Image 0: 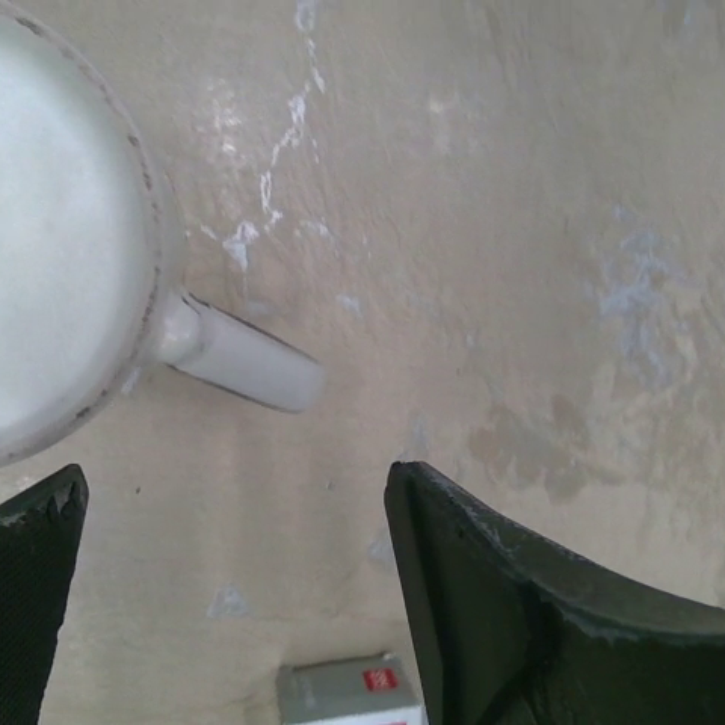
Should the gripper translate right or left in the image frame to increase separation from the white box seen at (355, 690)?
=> Left.
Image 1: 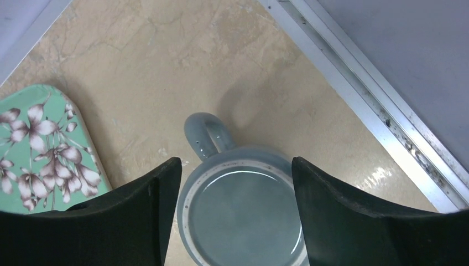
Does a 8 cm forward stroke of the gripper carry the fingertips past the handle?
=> Yes.
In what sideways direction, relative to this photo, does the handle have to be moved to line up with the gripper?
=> Right.
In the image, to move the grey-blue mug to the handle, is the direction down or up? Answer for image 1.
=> Up.
